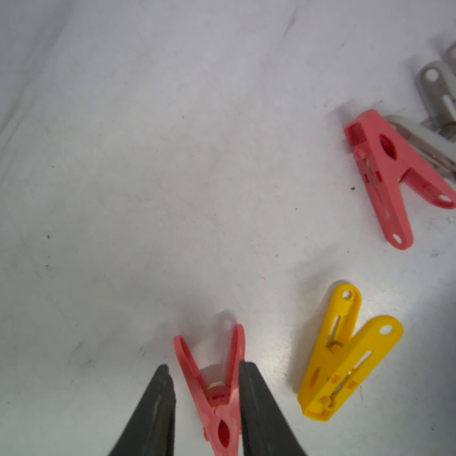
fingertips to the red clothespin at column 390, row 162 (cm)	11
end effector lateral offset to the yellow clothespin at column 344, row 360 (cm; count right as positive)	6
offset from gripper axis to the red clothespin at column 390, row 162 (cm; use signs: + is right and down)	8, -6
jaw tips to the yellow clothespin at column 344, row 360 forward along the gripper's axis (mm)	5
